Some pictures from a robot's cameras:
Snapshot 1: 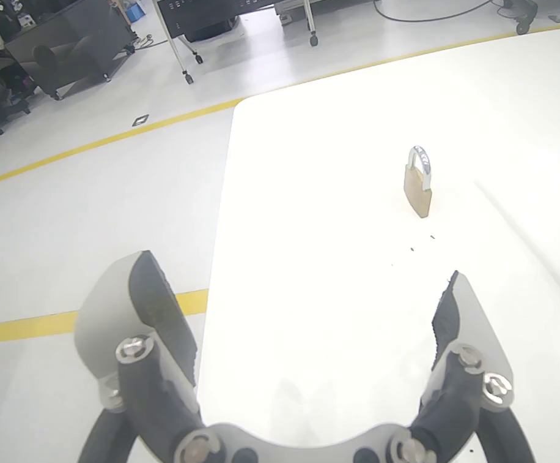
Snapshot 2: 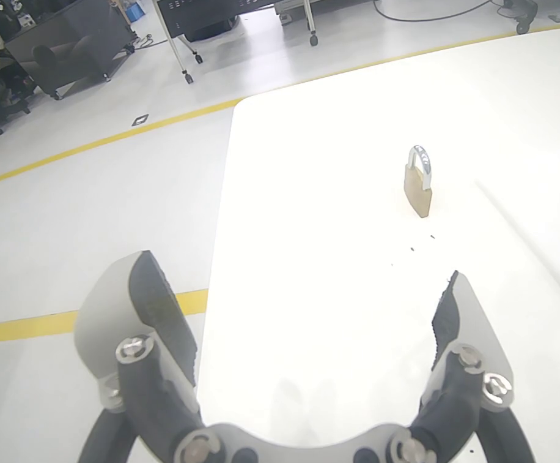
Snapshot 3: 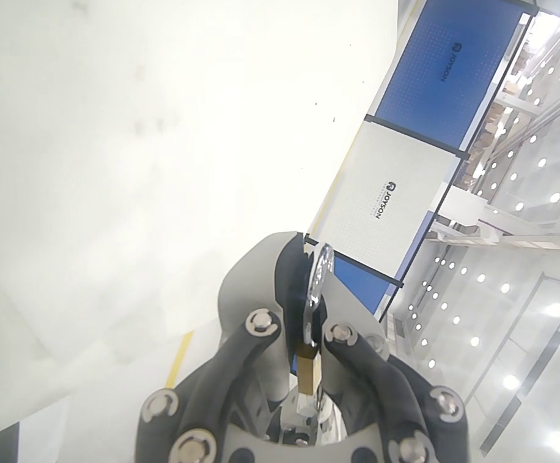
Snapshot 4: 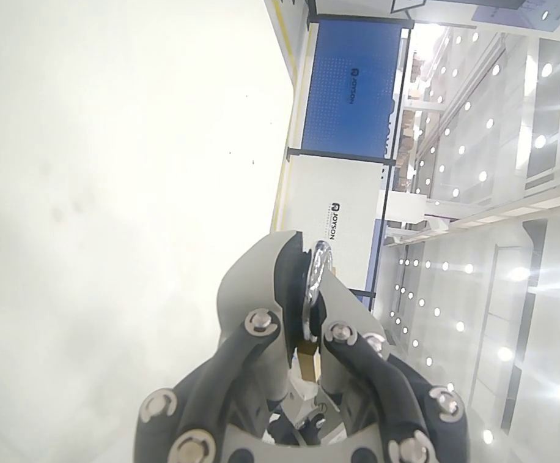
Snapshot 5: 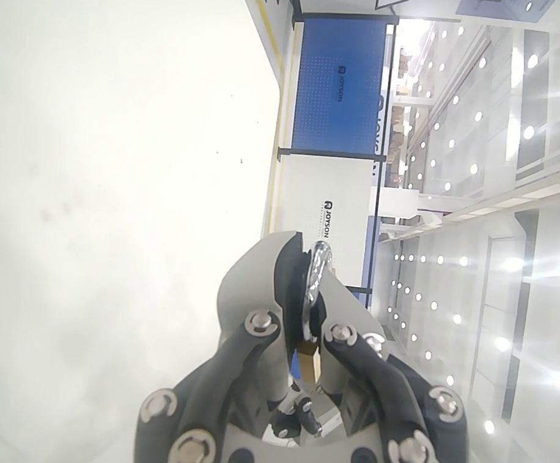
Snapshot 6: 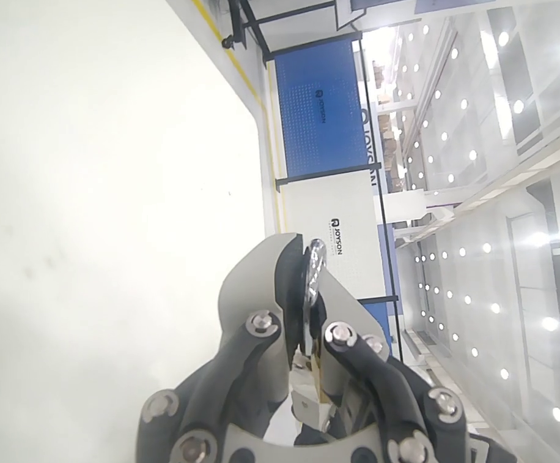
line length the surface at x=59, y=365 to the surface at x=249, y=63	11.2 ft
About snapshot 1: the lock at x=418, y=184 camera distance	0.8 ft
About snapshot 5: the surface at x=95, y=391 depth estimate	0.9 ft
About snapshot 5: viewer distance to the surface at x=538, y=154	12.5 ft
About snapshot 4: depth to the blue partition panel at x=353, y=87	11.0 ft
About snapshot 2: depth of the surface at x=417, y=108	1.2 ft
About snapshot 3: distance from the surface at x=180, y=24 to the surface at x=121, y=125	0.2 ft
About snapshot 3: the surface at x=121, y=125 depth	0.6 ft
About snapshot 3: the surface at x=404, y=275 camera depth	10.3 ft
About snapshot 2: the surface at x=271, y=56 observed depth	8.0 ft
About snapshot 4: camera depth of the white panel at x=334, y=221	11.0 ft
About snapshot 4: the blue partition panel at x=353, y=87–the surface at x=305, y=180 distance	3.8 ft
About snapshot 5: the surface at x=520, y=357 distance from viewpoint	12.1 ft
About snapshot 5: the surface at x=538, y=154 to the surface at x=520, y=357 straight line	9.7 ft
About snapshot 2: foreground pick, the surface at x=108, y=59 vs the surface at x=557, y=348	The surface at x=557, y=348
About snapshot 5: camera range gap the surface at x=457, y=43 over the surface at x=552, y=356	5.6 ft
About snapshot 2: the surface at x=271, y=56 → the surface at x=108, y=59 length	6.3 ft
